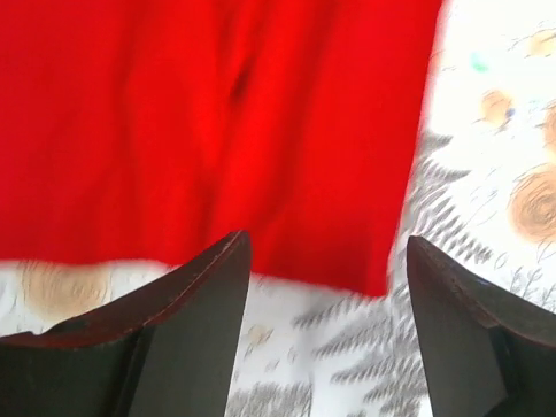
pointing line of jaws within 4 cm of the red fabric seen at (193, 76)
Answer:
No.
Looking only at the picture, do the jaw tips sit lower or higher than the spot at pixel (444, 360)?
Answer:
Higher.
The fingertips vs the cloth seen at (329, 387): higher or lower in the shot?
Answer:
Higher.
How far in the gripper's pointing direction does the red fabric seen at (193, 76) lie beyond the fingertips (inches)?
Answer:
3.3 in.
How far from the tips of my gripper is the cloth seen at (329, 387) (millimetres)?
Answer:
117 mm.
